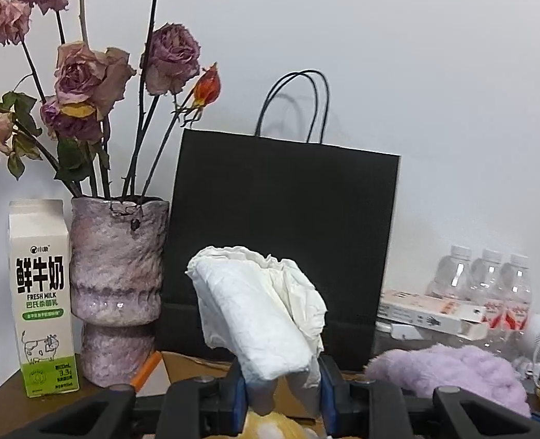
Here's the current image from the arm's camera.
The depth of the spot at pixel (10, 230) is 36 centimetres.
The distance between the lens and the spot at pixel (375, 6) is 52 centimetres.
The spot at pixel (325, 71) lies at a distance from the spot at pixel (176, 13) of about 24 centimetres.
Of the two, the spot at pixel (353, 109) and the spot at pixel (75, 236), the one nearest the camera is the spot at pixel (75, 236).
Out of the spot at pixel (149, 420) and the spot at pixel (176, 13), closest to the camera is the spot at pixel (149, 420).
